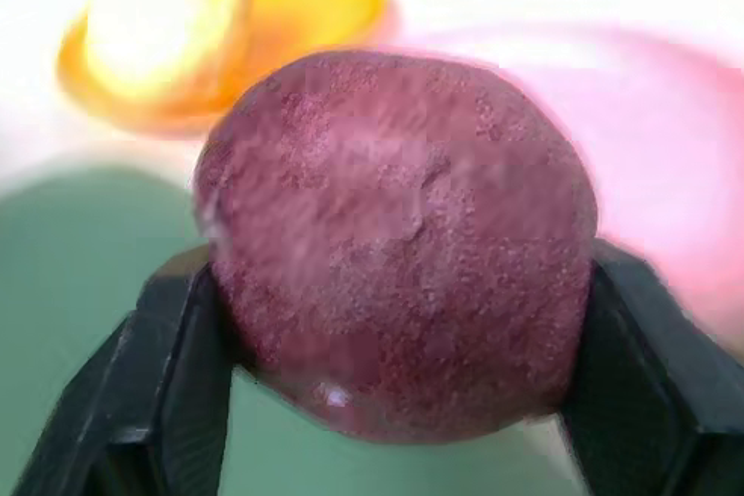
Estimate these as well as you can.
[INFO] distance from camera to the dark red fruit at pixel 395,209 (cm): 7.0
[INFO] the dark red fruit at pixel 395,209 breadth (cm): 5.0
